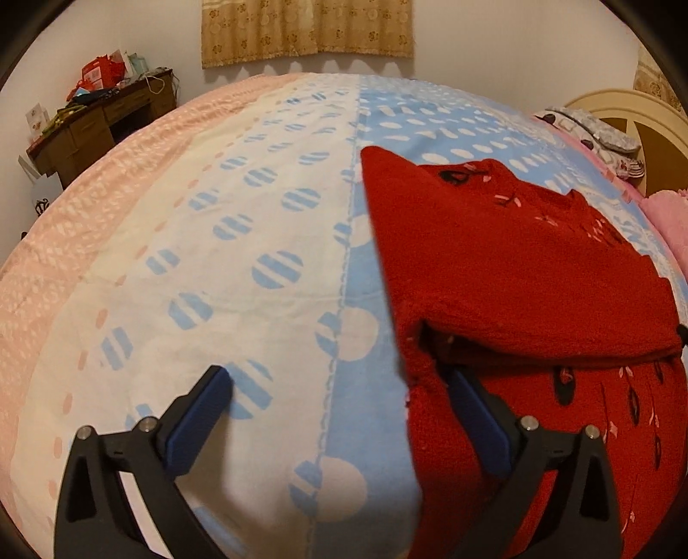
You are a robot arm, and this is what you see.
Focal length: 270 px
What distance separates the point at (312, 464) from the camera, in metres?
0.087 m.
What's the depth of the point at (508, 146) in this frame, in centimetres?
30.7 cm.
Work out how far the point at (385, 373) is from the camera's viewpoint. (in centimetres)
11.0 cm.
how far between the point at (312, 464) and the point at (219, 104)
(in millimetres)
647 mm.
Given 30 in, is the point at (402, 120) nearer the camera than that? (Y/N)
Y.
